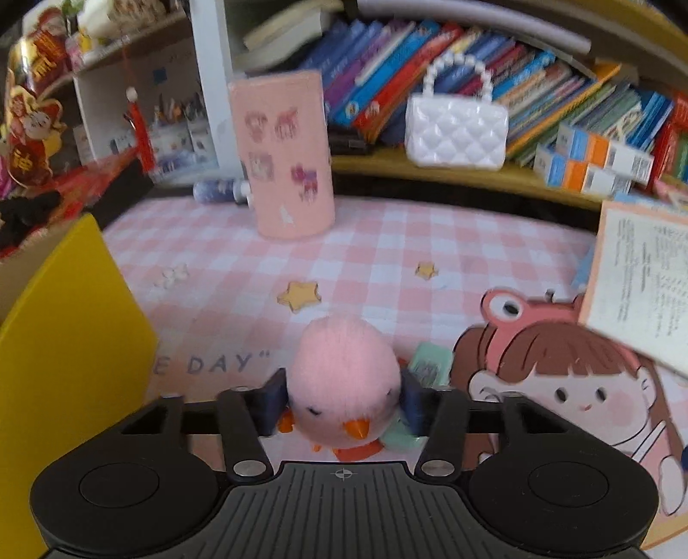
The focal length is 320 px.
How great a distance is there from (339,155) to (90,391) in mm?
379

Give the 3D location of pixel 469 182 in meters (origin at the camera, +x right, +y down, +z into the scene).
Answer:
(0.148, -0.137, 0.348)

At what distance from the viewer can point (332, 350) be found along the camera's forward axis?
11.1 centimetres

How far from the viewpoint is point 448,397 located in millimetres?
93

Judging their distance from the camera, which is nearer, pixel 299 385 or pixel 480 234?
pixel 299 385

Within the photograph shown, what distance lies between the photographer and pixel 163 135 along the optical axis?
0.53m

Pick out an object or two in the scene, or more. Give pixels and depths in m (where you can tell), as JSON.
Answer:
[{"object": "mint green case", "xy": [430, 366], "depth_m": 0.178}, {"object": "pink cylinder holder", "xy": [283, 158], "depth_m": 0.259}, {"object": "pink checked desk mat", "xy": [387, 249], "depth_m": 0.299}, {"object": "pink plush chick", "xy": [344, 379], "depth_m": 0.107}, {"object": "white quilted purse", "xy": [455, 133], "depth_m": 0.320}, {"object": "yellow cardboard box", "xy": [64, 366]}]

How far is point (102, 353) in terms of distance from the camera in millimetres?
148

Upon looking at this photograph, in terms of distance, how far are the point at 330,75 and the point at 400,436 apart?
42.8 cm

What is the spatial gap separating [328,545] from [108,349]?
18.3 centimetres

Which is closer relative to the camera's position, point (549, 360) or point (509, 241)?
point (549, 360)

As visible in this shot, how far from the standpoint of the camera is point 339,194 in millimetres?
393

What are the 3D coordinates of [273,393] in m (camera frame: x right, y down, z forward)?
(-0.025, 0.033, 0.105)

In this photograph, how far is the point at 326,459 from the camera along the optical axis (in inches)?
6.23

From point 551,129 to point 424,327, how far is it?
1.118 ft

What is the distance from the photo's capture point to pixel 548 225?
0.33 metres

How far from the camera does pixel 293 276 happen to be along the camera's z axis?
27.6 cm

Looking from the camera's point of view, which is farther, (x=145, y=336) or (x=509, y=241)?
(x=509, y=241)
